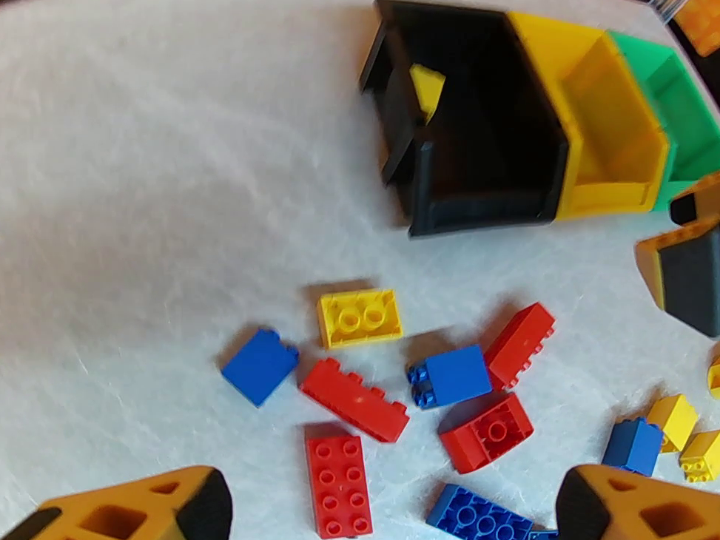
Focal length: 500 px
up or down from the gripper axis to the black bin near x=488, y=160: Down
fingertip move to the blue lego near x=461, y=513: 6.0 cm right / 19.9 cm down / 10.7 cm forward
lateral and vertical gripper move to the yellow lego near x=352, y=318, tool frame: 0.5 cm left / 10.0 cm down
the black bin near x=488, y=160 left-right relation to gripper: Right
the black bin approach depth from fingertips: 32.6 cm
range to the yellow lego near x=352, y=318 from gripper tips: 21.7 cm
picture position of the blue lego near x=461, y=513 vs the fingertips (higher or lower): Lower
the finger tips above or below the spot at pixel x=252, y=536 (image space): Above
